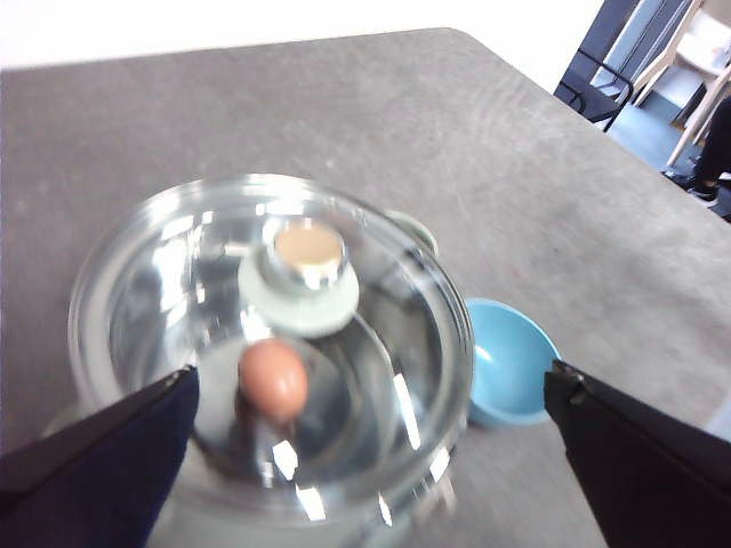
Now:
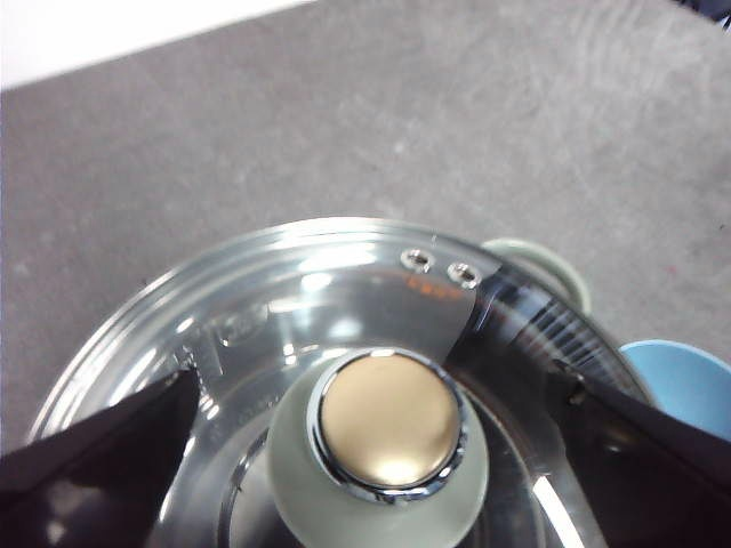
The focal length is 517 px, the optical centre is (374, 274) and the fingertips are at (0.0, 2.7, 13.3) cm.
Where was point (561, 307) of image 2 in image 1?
[418, 248]
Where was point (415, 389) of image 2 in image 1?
[321, 241]
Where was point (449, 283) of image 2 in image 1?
[351, 219]
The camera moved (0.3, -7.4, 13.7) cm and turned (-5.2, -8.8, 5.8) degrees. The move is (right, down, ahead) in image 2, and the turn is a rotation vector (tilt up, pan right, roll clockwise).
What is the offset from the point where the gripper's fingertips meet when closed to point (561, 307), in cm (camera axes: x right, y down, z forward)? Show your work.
In image 1: (418, 248)
Lens distortion: small
With the camera's turn undone = (418, 248) rotated by (5.2, 8.8, -5.8) degrees = (495, 191)
Disparity in y = 191 - 307 = -116 px
Pixels from centre = 191 - 274 = -83 px
Depth = (focal length * move down - pixels from centre * move ahead) / disparity = (517 * (-7.4) - (-83) * 13.7) / (-116) = (-3825.8 - (-1137.1)) / (-116) = -2688.7 / (-116) = 23.2 cm
Right of the camera = (x - centre x) * depth / focal length = (561 - 374) * 23.2 / 517 = 8.4 cm
Down from the camera = (y - centre y) * depth / focal length = (307 - 274) * 23.2 / 517 = 1.5 cm
From the fingertips = (right, down, depth) - fingertips = (8.4, 1.5, 23.2) - (0.0, 2.7, 13.3) = (8.4, -1.2, 9.9) cm
Between the fingers? no
